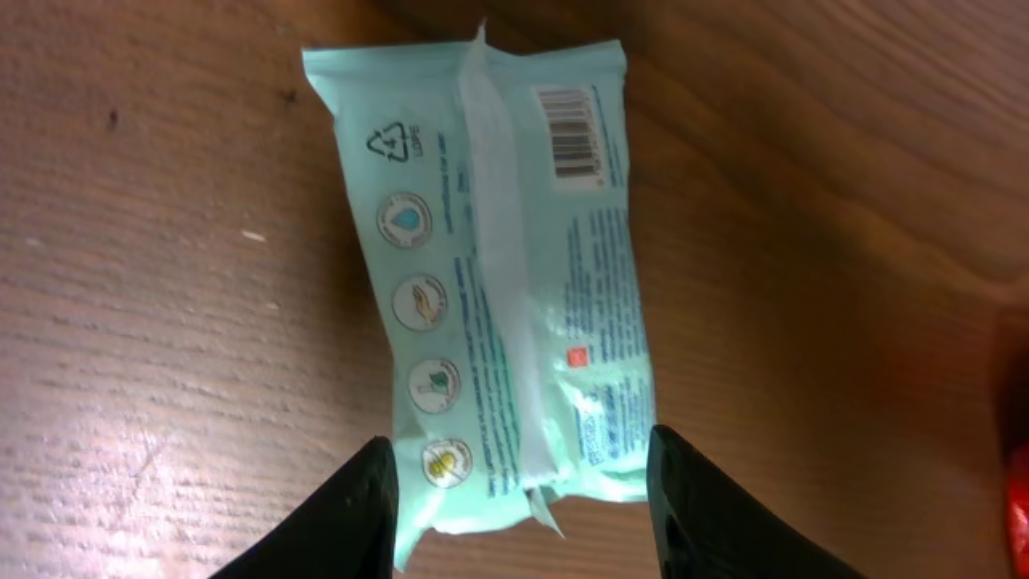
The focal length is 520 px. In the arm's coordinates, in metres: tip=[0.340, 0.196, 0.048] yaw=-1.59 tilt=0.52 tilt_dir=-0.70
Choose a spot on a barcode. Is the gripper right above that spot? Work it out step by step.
Barcode: pixel (566, 103)
Where the gripper would land: (468, 433)
Gap right in the picture ≈ 0.024 m
Gap up in the picture ≈ 0.079 m
Picture right, in the arm's axes = (cos(yaw), sin(yaw)) = (cos(-1.59), sin(-1.59)) = (-0.019, -1.000)
Picture up, in the arm's axes = (-sin(yaw), cos(yaw)) = (1.000, -0.019)
Move = gap right × picture right + gap up × picture up = 0.024 × (-0.019, -1.000) + 0.079 × (1.000, -0.019) = (0.079, -0.026) m
Goal = tip + move = (0.340, 0.196) + (0.079, -0.026) = (0.419, 0.170) m
Distance to move = √(0.079² + (-0.026)²) = 0.083 m
Lined up (within 0.02 m)? 0.083 ≥ 0.02, so no
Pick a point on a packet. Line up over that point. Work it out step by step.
Packet: pixel (484, 147)
Where the gripper would land: (468, 433)
Gap right in the picture ≈ 0.004 m
Gap up in the picture ≈ 0.066 m
Picture right, in the arm's axes = (cos(yaw), sin(yaw)) = (cos(-1.59), sin(-1.59)) = (-0.019, -1.000)
Picture up, in the arm's axes = (-sin(yaw), cos(yaw)) = (1.000, -0.019)
Move = gap right × picture right + gap up × picture up = 0.004 × (-0.019, -1.000) + 0.066 × (1.000, -0.019) = (0.066, -0.005) m
Goal = tip + move = (0.340, 0.196) + (0.066, -0.005) = (0.406, 0.191) m
Distance to move = √(0.066² + (-0.005)²) = 0.066 m
Already lined up (within 0.02 m)? 0.066 ≥ 0.02, so no
